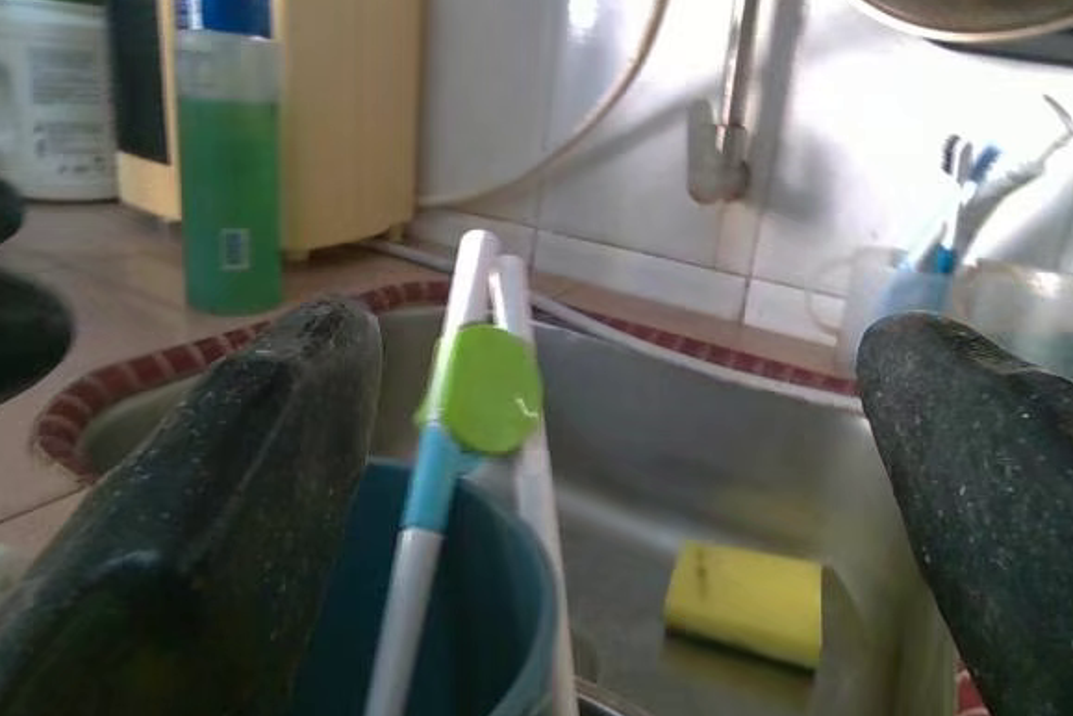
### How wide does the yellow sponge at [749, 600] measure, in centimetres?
9.0 cm.

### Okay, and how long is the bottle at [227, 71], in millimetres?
167 mm.

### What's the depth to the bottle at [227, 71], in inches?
17.0 in.

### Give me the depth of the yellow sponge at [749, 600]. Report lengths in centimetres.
46.0 cm.

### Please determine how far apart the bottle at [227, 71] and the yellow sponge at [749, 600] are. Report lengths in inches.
17.6 in.

